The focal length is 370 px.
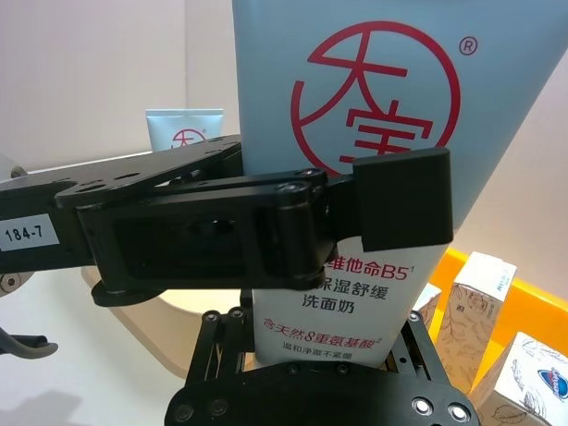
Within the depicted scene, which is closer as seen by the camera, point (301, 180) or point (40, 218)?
point (301, 180)

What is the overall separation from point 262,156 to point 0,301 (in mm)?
390

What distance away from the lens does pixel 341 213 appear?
0.248ft

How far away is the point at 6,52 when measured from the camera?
53.7 cm

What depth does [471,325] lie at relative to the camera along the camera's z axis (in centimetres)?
27.1

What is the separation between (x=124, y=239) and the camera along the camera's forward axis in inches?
2.98

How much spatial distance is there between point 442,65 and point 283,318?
8.2cm

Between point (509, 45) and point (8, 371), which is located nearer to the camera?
point (509, 45)

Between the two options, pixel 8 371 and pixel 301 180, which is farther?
pixel 8 371

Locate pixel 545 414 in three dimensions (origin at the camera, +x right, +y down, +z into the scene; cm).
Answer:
(12.7, 9.8, 17.4)

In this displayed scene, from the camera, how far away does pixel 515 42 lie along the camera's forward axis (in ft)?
0.205

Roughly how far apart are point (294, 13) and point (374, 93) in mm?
21

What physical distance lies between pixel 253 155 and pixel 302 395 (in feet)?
0.249

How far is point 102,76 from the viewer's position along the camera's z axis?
0.639 metres

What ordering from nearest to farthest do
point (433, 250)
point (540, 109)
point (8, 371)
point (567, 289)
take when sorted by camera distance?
point (433, 250) → point (8, 371) → point (540, 109) → point (567, 289)

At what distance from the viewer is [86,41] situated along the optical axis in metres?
0.598

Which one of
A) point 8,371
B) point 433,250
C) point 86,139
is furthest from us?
point 86,139

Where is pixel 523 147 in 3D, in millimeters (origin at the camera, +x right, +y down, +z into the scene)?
(253, -70, 379)

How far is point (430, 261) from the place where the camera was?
0.313ft

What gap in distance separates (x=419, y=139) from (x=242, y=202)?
0.038 metres

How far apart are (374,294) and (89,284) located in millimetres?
360

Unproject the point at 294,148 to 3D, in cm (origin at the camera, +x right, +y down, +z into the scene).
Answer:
(0.2, -1.4, 7.9)

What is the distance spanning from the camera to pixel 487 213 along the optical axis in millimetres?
422
